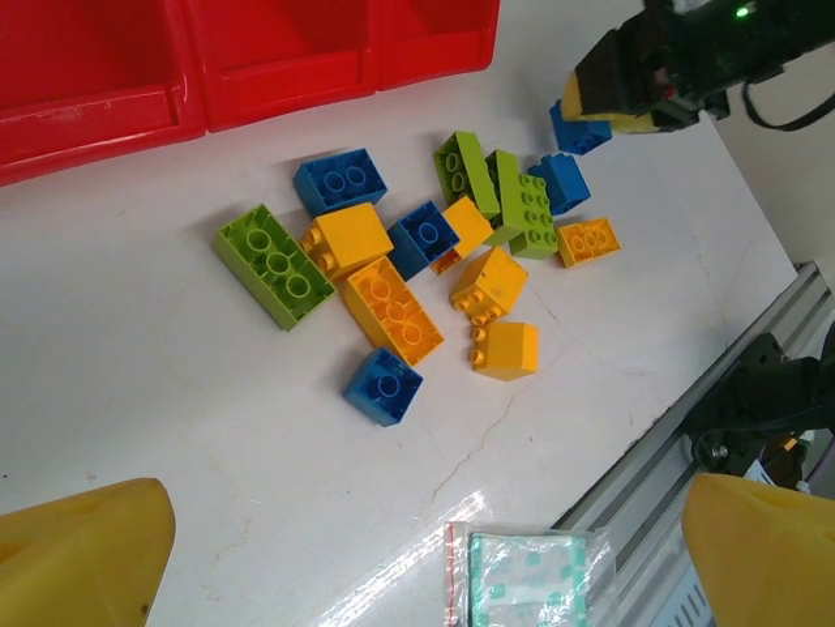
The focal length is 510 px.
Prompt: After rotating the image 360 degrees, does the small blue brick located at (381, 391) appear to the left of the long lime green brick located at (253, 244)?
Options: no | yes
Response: no

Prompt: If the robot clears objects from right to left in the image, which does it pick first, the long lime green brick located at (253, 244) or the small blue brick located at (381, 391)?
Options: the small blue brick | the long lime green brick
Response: the small blue brick

